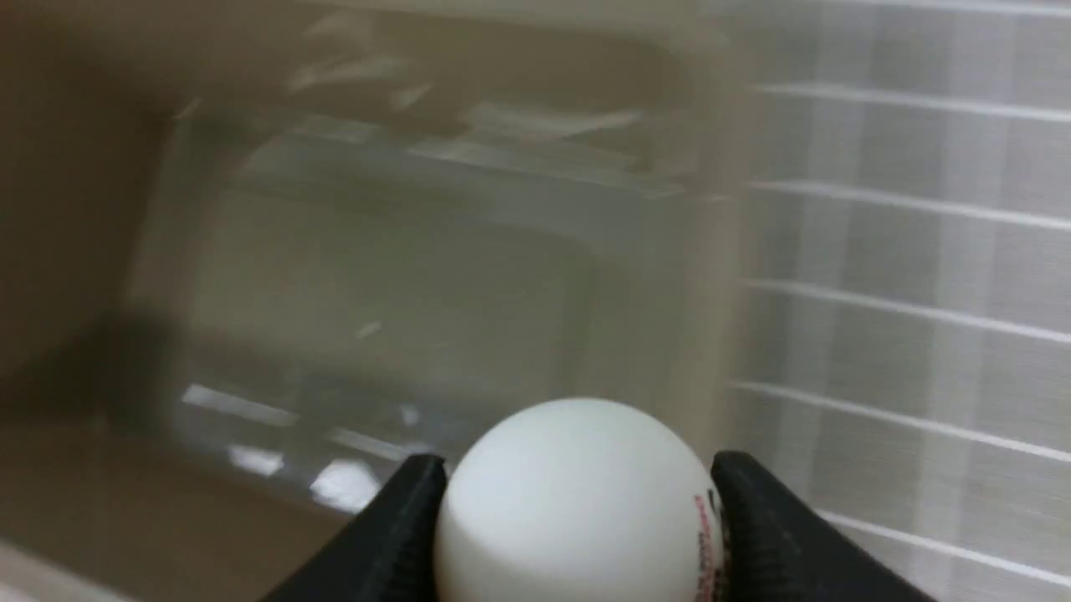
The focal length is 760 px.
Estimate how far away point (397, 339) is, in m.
0.322
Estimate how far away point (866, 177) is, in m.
0.288
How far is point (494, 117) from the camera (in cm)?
30.9
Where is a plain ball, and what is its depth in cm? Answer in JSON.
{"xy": [581, 508], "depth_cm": 8.9}
